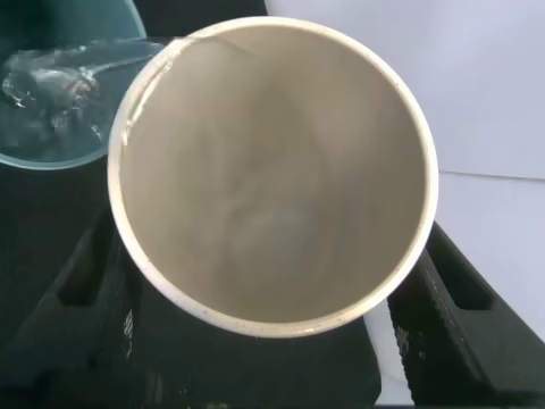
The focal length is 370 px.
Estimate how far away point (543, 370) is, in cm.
6.4
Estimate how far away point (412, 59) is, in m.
0.29
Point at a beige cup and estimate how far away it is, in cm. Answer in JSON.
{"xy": [273, 170], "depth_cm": 12.5}
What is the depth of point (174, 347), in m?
0.29
